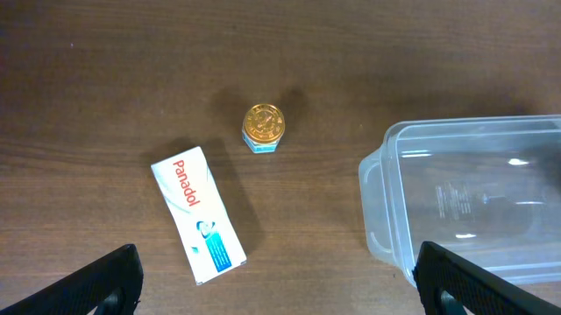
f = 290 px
Query: Do we move right or left to line up with the small gold-lidded jar?
Result: Left, I think.
Query: What is the distance that the fingertips are from the box at 215,253?
Result: Close to 18.3 centimetres.
Query: Forward gap along the gripper's pointing direction between gripper tips and the small gold-lidded jar?
Result: 18.8 centimetres in the pointing direction.
